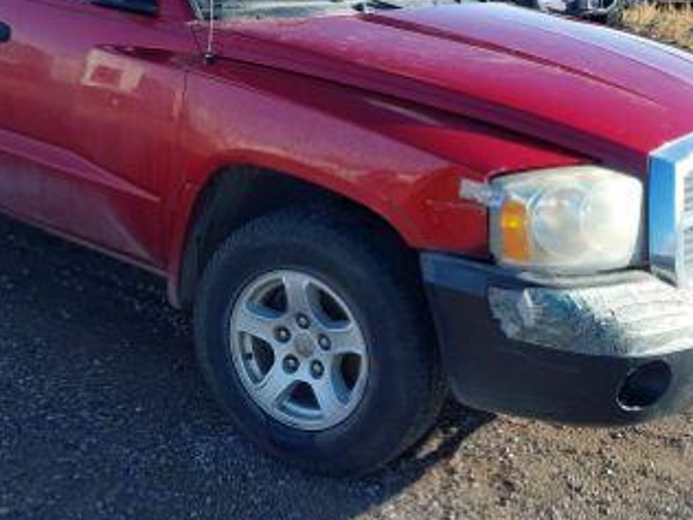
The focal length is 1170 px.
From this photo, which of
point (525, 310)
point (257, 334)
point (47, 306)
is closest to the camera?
point (525, 310)

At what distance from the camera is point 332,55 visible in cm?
350

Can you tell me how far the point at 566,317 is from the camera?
308cm

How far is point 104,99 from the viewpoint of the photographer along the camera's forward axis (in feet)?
12.8

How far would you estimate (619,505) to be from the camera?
146 inches

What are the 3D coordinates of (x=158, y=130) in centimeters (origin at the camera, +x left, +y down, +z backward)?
(61, -42, -375)

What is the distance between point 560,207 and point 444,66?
63cm

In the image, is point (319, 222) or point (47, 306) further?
point (47, 306)

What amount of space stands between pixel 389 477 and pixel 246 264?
2.65ft

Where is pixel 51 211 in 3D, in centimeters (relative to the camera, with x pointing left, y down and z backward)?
(109, -18, -423)

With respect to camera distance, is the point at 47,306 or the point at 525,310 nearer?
the point at 525,310

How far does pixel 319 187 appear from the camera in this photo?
11.7ft

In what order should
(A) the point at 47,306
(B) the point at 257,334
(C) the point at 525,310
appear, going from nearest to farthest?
(C) the point at 525,310
(B) the point at 257,334
(A) the point at 47,306

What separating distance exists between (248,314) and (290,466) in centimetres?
49

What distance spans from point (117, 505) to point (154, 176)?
1066mm

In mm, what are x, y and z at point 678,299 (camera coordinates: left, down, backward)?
(-893, 104, -3260)

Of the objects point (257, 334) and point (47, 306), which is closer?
point (257, 334)

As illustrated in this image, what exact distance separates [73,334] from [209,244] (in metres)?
0.96

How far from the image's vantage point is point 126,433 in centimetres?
384

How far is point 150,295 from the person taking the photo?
497cm

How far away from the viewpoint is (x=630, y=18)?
1452 cm

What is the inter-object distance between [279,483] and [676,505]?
122 centimetres

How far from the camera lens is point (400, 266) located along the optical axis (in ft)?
11.1
